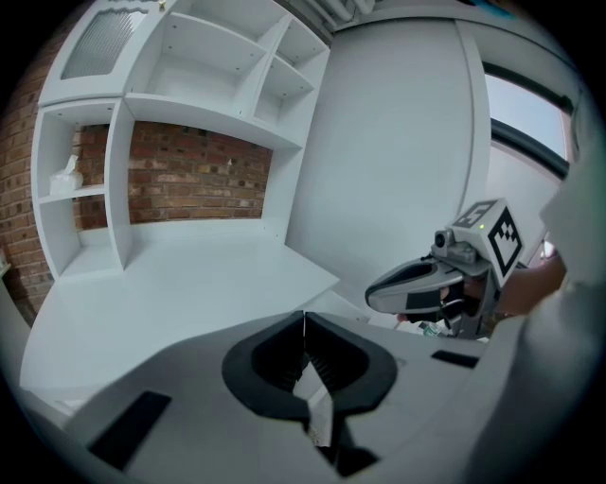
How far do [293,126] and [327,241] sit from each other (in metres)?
0.733

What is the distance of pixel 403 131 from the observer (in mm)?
569

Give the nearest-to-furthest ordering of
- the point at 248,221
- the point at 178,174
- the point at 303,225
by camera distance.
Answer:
1. the point at 178,174
2. the point at 248,221
3. the point at 303,225

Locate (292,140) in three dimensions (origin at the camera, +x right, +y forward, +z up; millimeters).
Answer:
(-46, 563, 457)

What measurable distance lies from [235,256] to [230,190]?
0.444 meters

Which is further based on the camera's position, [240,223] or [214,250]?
[240,223]

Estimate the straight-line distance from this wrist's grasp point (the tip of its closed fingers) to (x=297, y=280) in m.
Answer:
0.420

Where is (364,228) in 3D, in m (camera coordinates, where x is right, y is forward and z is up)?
(0.365, 0.806, 0.080)

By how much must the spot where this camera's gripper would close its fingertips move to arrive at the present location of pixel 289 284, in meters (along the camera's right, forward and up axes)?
(-0.053, 0.377, -0.095)

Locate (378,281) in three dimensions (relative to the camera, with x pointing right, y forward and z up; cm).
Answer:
(9.1, 15.7, -4.8)

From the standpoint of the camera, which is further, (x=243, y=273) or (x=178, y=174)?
(x=178, y=174)

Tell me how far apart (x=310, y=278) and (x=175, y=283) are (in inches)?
18.11

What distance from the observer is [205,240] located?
61.8 centimetres

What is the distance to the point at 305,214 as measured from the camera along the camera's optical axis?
3.540 ft

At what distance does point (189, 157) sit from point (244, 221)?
0.459 meters

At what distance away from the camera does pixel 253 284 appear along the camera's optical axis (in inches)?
17.35

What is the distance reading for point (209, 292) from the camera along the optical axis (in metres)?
0.354

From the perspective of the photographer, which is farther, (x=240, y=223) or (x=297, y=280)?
(x=240, y=223)

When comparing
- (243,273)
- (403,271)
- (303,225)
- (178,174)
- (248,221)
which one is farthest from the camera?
(303,225)

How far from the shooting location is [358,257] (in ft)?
2.785

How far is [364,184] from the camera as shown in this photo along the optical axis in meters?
0.772

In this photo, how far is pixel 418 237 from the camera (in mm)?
616

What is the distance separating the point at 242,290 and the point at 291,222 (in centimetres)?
85.1

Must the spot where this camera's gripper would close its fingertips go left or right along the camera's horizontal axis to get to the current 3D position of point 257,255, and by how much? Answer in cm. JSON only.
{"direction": "left", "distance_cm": 20.8}

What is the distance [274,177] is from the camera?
78.6cm

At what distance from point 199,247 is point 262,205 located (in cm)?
54.1

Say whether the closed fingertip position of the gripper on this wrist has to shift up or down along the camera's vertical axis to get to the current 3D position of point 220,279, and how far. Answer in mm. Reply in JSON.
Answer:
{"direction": "down", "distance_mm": 68}
